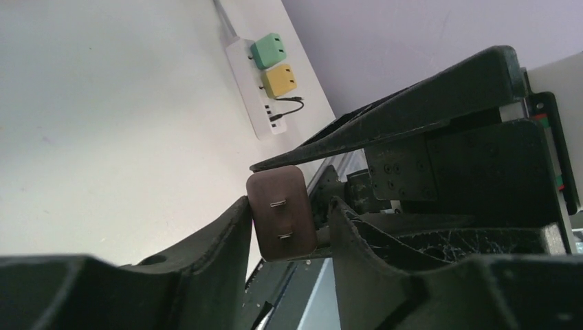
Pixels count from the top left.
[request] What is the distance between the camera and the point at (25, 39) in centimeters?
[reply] roughly 25.2 centimeters
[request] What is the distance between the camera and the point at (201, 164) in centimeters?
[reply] roughly 37.5 centimeters
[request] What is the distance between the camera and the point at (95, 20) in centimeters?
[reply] roughly 30.4 centimeters
